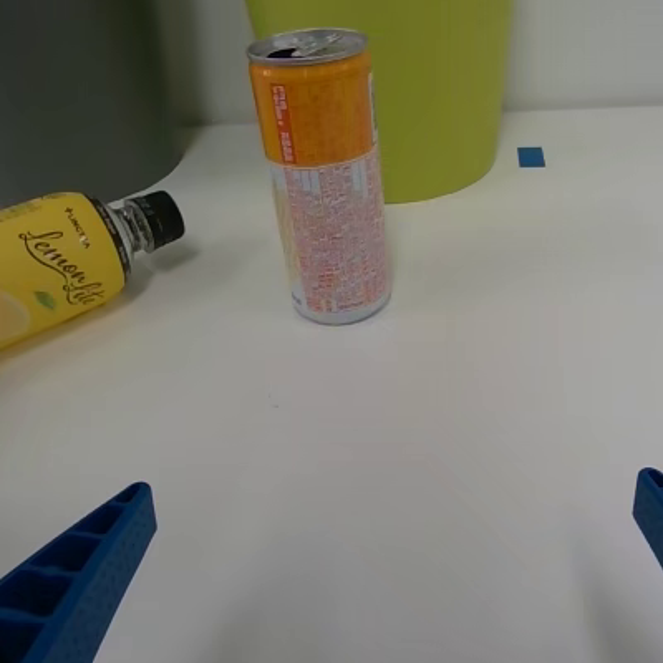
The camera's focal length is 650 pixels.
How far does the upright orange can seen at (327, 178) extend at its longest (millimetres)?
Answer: 138 millimetres
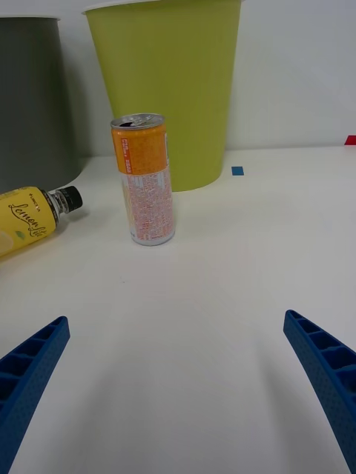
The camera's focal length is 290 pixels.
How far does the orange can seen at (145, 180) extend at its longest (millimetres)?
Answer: 138 millimetres
